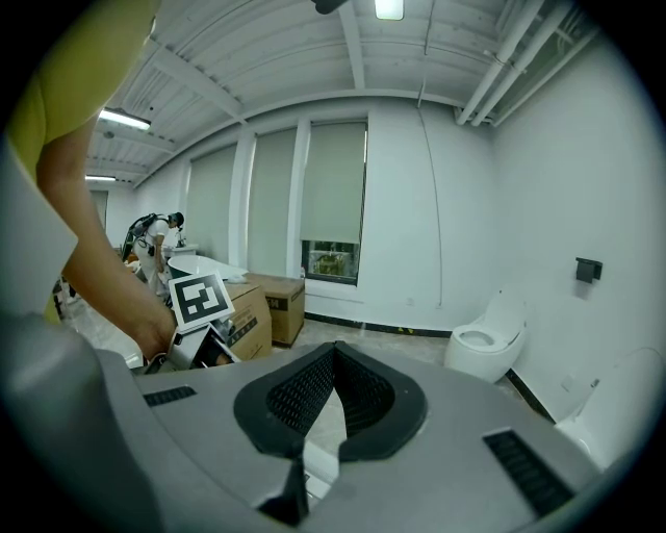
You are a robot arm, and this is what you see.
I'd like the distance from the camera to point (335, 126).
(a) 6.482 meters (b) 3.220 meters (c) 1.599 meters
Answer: (c)
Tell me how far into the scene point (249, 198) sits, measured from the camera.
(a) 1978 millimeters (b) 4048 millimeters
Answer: (a)
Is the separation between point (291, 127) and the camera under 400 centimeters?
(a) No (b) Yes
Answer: (b)
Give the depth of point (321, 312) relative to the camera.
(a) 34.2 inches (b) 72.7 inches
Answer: (b)
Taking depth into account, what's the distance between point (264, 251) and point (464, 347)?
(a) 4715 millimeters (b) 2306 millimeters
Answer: (b)
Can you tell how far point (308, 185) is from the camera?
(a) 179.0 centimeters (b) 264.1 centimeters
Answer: (a)
